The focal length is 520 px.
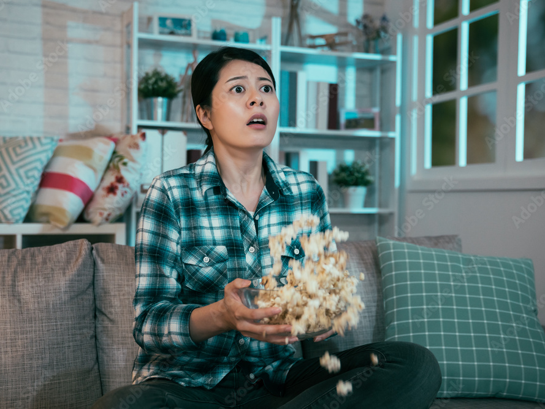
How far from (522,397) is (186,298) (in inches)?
38.2

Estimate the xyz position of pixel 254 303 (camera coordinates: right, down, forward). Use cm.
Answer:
(-3, 18, 93)

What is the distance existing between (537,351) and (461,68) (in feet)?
6.14

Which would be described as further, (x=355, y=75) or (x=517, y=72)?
(x=355, y=75)

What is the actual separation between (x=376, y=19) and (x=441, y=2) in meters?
0.55

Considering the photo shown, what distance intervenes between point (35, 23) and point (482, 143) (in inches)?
98.9

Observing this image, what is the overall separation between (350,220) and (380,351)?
2417mm

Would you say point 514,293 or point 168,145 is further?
point 168,145

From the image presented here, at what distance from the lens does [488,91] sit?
2.68 metres

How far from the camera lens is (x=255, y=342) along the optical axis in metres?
1.25

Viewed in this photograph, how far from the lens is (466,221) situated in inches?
107

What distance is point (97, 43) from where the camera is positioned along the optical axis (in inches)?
116

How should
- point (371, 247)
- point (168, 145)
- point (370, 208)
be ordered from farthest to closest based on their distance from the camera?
point (370, 208), point (168, 145), point (371, 247)

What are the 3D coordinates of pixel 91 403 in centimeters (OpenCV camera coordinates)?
(-48, 53, 137)

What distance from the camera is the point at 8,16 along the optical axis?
2787 millimetres

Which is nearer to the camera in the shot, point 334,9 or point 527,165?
point 527,165

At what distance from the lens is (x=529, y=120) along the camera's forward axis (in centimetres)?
243

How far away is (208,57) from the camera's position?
1.45 meters

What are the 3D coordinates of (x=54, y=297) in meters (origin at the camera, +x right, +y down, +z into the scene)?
(-0.58, 0.24, 1.37)

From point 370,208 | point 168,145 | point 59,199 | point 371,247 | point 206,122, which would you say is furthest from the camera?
point 370,208

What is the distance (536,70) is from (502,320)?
142 cm

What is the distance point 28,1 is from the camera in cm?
283

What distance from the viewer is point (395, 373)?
106 cm
